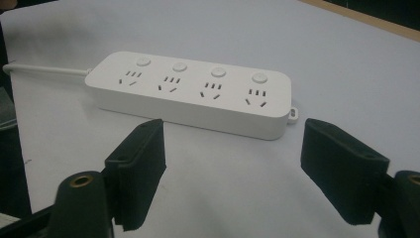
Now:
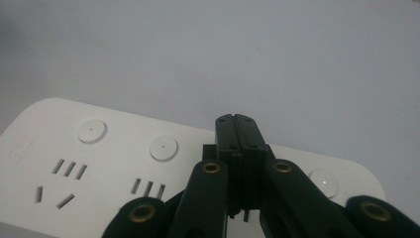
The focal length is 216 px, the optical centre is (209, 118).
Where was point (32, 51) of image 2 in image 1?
[99, 43]
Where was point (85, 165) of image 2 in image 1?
[141, 72]
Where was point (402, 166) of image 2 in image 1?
[318, 89]
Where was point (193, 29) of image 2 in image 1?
[197, 31]
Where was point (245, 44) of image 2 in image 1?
[229, 37]
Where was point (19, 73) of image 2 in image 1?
[94, 53]
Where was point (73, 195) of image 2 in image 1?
[136, 82]
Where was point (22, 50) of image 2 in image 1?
[94, 42]
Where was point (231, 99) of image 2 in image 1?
[218, 62]
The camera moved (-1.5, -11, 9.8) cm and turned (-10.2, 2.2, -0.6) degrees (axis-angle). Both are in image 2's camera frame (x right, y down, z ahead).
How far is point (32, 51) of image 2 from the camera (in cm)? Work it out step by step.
Match in image 1: (99, 43)
Lens distortion: small
Without the rotation = (99, 43) rotated by (10.2, -2.2, 0.6) degrees = (79, -7)
Shift in y = -7 − 51 = -58 px
Pixels from centre = -7 − 118 = -125 px
Depth = (focal length × move down − pixels from centre × move ahead) ÷ shift = (216 × (-11) − (-125) × 9.8) ÷ (-58) = (-2376 − (-1225)) ÷ (-58) = -1151 ÷ (-58) = 19.8 cm
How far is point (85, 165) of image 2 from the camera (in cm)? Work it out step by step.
Match in image 1: (141, 72)
Lens distortion: small
Without the rotation = (141, 72) rotated by (10.2, -2.2, 0.6) degrees = (128, 28)
Shift in y = 28 − 165 = -137 px
Pixels from centre = 28 − 118 = -90 px
Depth = (focal length × move down − pixels from centre × move ahead) ÷ shift = (216 × (-11) − (-90) × 9.8) ÷ (-137) = (-2376 − (-882)) ÷ (-137) = -1494 ÷ (-137) = 10.9 cm
